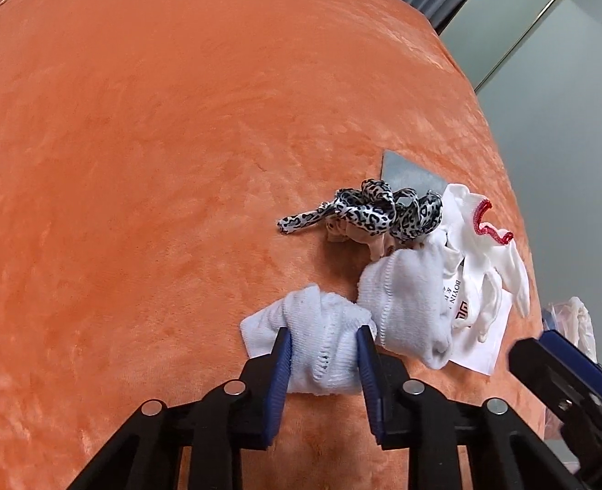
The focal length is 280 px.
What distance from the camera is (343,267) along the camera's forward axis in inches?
7.23

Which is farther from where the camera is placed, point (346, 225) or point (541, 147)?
point (541, 147)

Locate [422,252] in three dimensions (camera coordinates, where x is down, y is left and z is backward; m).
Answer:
(0.003, -0.061, -0.132)

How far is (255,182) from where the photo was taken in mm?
185

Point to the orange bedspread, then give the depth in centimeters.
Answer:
[139, 170], 15.8 centimeters

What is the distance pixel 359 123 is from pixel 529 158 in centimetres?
143.1

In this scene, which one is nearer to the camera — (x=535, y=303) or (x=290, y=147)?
(x=290, y=147)

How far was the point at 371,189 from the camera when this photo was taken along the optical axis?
150 millimetres

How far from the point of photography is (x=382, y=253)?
0.497 feet

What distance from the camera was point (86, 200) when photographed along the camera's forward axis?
0.136 m

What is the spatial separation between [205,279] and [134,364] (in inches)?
2.42

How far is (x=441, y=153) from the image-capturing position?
0.297 metres

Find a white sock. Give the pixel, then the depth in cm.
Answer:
(317, 335), 10.8 cm

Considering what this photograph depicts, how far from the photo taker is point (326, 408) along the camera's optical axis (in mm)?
140

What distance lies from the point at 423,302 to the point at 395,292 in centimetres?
1.6

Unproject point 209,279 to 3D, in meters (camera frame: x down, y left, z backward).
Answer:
(0.018, 0.051, -0.149)

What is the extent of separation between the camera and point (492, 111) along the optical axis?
1.368m

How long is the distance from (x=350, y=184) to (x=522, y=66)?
197.9 centimetres

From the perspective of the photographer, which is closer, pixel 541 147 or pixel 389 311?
pixel 389 311
